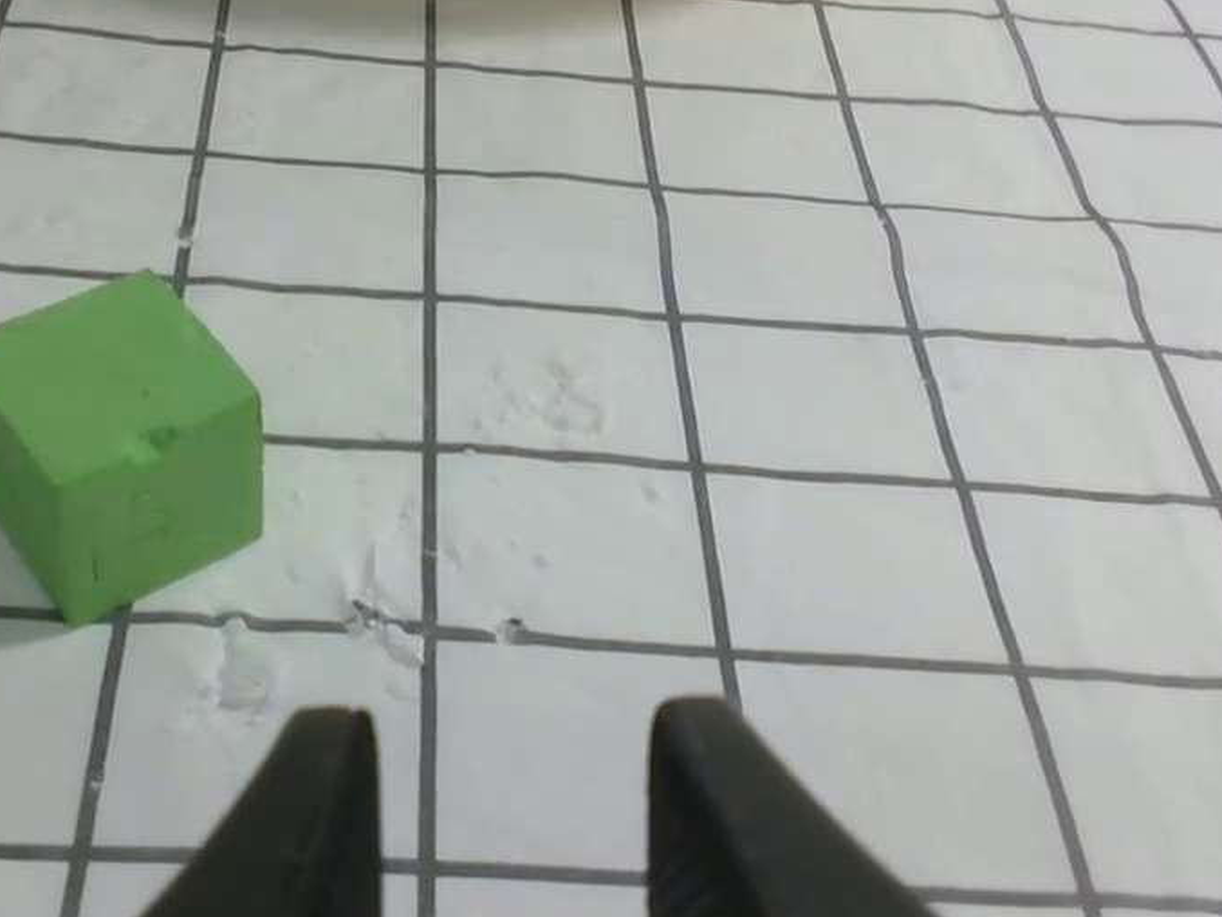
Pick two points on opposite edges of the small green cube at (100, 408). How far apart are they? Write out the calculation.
True size ≈ 4.7 cm
Endpoints: (49, 305), (184, 576)
Size in pixels = √((184 − 49)² + (576 − 305)²) = 303 px
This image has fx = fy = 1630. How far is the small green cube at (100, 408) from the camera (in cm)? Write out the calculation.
Distance = focal length × true size ÷ size in pixels = 1630 × 4.7 ÷ 303 = 25.3 cm
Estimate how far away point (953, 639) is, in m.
0.268
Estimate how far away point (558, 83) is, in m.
0.371
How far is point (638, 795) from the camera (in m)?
0.241
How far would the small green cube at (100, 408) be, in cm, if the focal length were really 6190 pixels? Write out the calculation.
Distance = focal length × true size ÷ size in pixels = 6190 × 4.7 ÷ 303 = 96.0 cm
